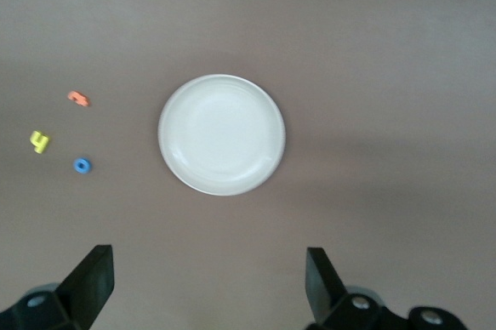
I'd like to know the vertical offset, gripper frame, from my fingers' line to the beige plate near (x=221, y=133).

About 17 mm up.

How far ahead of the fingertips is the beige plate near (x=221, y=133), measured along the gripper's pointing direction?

That'd be 386 mm.

